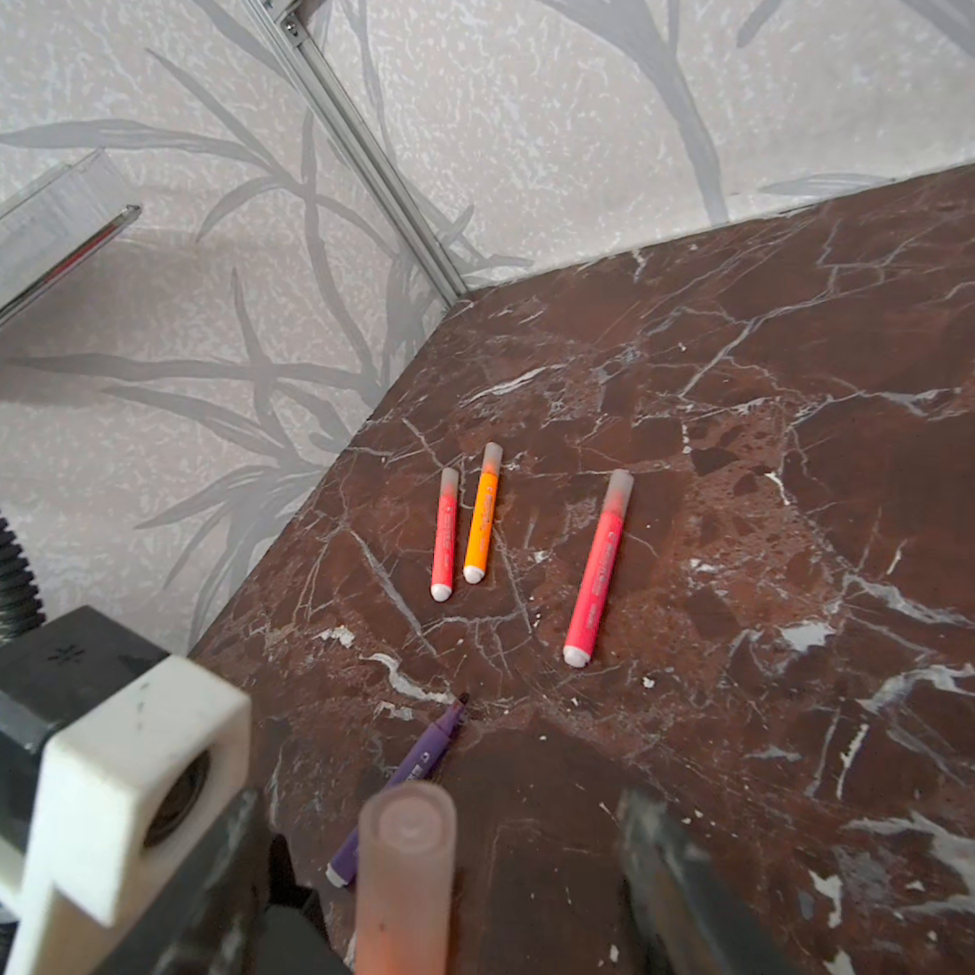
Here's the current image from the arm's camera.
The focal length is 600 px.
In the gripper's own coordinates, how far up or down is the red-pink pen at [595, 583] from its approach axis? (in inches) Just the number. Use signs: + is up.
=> -5.2
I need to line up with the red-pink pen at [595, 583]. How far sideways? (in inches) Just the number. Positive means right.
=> 4.0
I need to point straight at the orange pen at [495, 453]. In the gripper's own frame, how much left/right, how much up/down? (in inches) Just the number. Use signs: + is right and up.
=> 2.3, -5.3
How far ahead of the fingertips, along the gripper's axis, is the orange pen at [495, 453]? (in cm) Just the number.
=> 41.1
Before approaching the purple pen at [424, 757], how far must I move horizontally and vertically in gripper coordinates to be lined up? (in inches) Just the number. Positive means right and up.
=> -0.1, -8.5
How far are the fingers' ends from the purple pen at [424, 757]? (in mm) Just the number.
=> 286
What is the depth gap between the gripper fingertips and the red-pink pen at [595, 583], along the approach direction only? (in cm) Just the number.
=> 23.4
